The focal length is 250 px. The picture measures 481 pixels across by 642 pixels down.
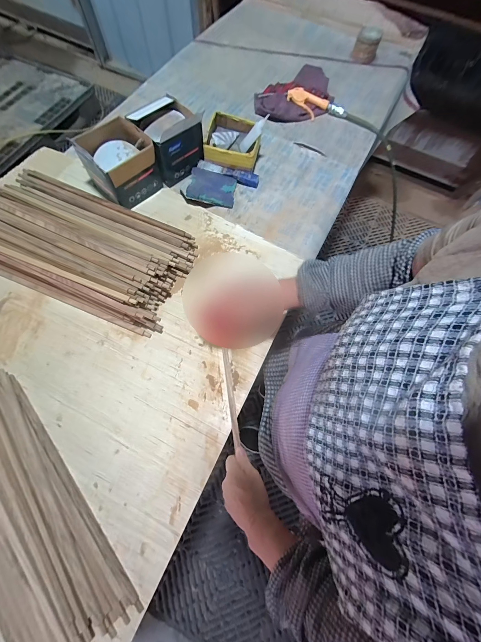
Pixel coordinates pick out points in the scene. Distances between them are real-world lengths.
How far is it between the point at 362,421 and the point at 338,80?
1085 mm

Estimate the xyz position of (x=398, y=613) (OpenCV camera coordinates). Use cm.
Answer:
(9.4, 17.3, 14.7)

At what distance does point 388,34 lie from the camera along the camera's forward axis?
2.936 ft

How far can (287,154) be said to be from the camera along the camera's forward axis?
0.724 m

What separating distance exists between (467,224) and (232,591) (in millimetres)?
1378

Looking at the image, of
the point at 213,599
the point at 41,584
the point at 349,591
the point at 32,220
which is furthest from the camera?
the point at 213,599

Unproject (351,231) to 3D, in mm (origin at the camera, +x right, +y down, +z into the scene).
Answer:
(671, -537, 1514)

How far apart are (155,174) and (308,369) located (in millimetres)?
606

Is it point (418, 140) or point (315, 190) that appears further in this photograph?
point (418, 140)

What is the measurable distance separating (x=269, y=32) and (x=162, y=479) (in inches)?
55.51

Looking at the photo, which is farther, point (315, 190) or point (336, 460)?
point (315, 190)

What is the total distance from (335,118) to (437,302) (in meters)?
0.870

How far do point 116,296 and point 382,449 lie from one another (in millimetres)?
489

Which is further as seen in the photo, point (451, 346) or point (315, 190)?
point (315, 190)

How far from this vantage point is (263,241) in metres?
0.625

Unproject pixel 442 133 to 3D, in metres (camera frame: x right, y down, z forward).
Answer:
(1.080, -0.997, 1.340)

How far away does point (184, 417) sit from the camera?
0.476 metres

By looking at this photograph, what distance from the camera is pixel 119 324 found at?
0.526 meters

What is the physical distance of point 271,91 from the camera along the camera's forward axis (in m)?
0.789

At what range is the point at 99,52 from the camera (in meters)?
1.765

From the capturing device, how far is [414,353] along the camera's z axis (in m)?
0.181

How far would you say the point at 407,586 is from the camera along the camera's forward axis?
0.147 meters

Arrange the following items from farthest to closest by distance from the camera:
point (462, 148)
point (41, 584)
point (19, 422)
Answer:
point (462, 148) → point (19, 422) → point (41, 584)
